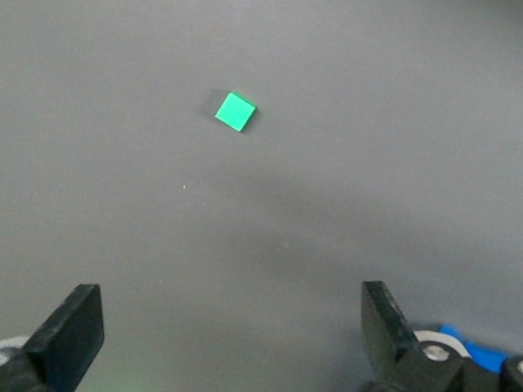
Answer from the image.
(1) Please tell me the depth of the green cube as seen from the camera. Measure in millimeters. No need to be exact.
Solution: 563 millimeters.
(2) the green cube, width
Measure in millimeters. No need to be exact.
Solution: About 39 millimeters.
